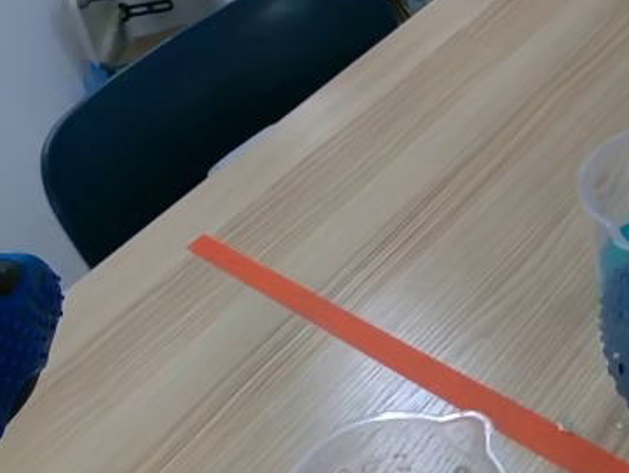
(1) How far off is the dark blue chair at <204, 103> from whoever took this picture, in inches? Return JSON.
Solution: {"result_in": 27.8}
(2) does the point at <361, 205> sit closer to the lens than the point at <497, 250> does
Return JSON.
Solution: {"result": false}
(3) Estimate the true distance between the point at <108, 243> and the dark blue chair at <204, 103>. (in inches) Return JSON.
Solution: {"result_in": 6.9}
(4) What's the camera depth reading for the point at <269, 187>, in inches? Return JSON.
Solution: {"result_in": 23.4}
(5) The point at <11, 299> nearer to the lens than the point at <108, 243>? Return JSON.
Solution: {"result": true}
